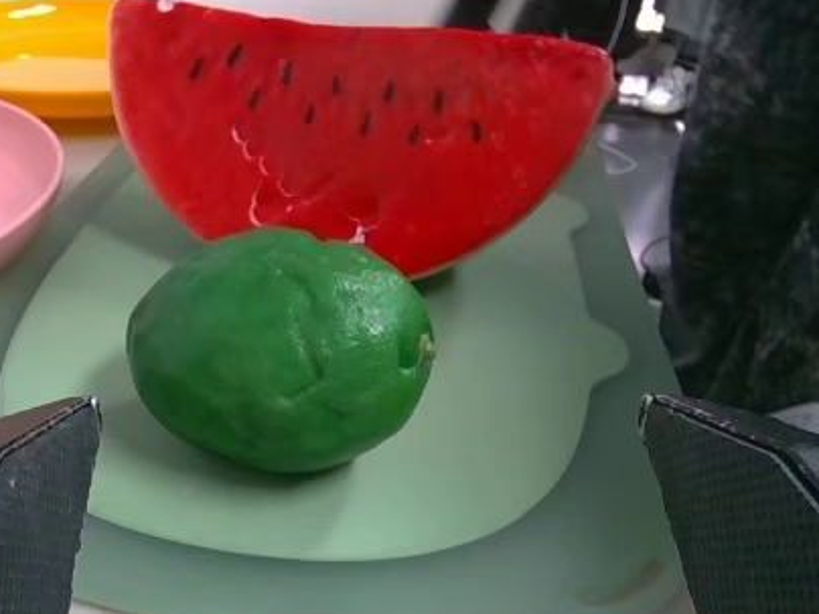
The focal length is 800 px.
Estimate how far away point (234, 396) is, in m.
0.16
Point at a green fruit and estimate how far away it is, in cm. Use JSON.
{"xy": [282, 351], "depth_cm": 15.6}
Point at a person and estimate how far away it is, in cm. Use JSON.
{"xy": [797, 128], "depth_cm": 85.7}
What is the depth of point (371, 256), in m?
0.17
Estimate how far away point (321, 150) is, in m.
0.24
